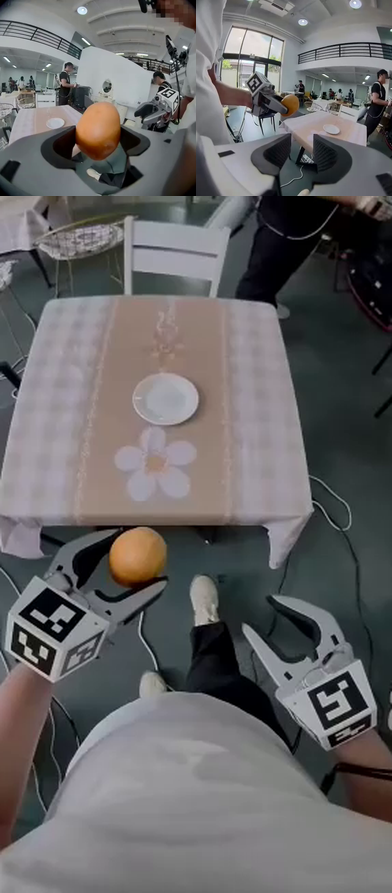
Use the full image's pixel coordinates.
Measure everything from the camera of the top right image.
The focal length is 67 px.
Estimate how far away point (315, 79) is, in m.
6.481
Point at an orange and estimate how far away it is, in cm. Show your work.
Position in the image: (291, 104)
Edge pixels: (289, 94), (289, 116)
Size in the image = 116 - 94 = 22 px
Real size ≈ 7.3 cm
Depth = focal length · real size / size in the image = 67 · 7.3 / 22 = 22.2 cm
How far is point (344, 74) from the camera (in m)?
4.239
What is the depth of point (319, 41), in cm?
338.3
